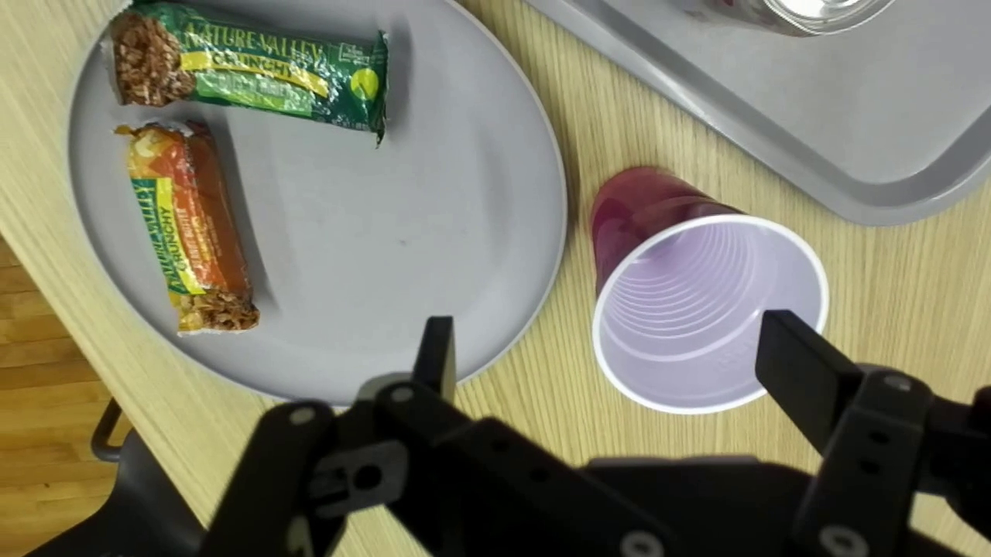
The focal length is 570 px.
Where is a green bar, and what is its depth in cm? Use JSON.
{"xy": [263, 70], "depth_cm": 26.0}
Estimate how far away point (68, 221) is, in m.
0.324
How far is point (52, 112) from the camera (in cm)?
29.8
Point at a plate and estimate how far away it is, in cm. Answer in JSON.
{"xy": [402, 231], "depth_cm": 32.8}
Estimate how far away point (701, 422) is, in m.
0.399
